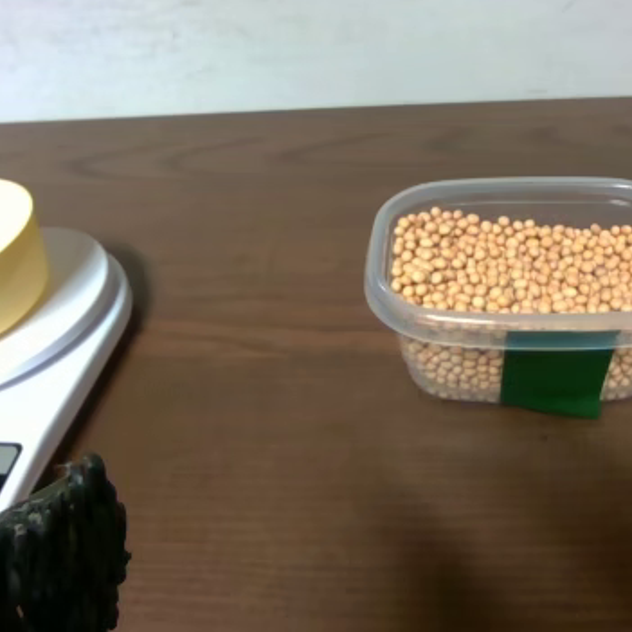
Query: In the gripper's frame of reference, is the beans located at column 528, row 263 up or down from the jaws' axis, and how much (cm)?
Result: down 3.3 cm
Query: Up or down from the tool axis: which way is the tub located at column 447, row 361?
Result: down
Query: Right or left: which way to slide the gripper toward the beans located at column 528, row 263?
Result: right
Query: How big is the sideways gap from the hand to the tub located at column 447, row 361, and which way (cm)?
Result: right 2.2 cm
